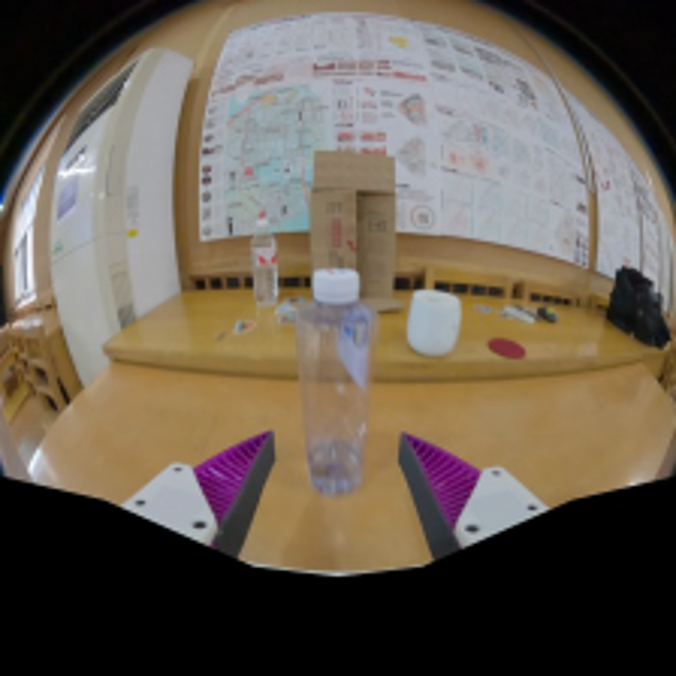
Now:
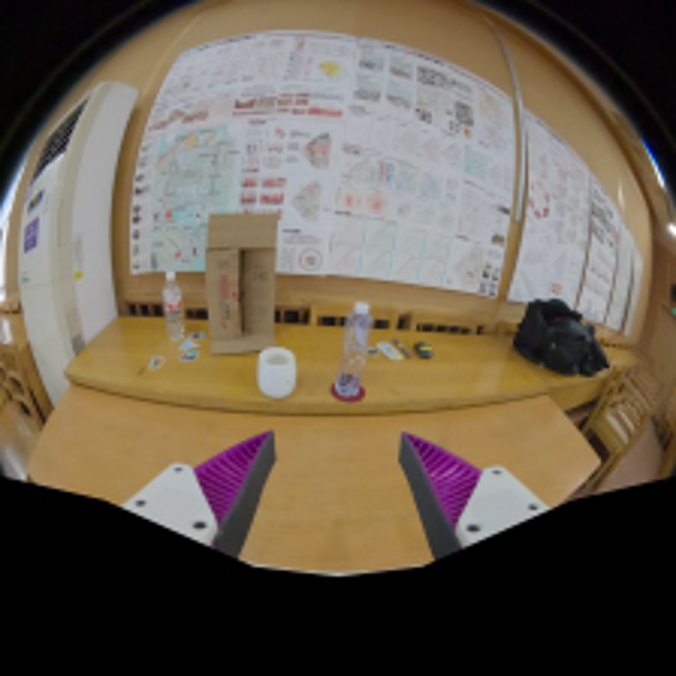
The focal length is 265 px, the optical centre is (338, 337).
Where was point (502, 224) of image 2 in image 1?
[582, 194]
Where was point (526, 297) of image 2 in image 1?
[609, 269]
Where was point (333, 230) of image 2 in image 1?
[442, 187]
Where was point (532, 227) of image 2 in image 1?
[603, 199]
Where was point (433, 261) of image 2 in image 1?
[536, 225]
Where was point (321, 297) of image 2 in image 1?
[434, 261]
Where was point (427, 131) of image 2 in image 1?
[504, 100]
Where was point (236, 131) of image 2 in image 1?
[321, 89]
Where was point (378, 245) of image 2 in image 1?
[487, 205]
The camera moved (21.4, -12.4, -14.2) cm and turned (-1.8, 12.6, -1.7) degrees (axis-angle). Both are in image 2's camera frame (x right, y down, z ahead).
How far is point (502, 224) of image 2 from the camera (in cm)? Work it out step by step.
Same point in image 1: (582, 194)
Lens distortion: too large to triangulate
Estimated depth ≈ 95.6 cm
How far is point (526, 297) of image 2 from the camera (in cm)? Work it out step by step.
Same point in image 1: (609, 269)
Lens distortion: too large to triangulate
Estimated depth ≈ 114.8 cm
